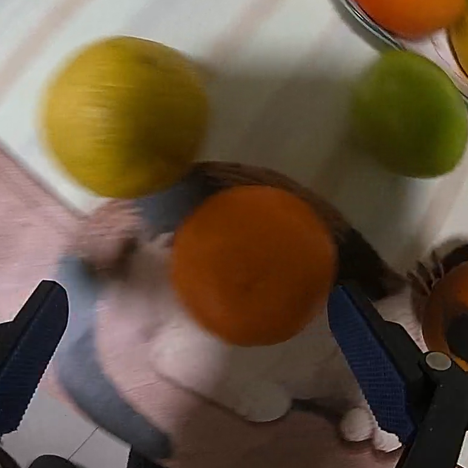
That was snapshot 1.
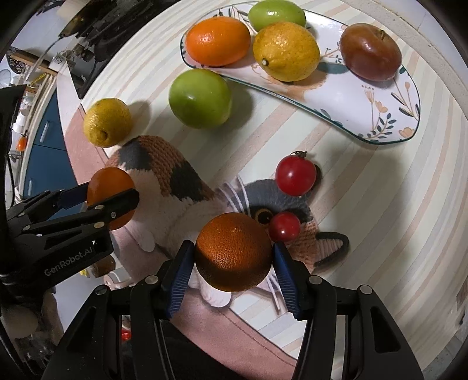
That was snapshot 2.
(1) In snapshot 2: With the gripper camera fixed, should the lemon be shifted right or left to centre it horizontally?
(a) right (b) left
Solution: a
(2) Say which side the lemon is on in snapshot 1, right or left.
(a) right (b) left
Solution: b
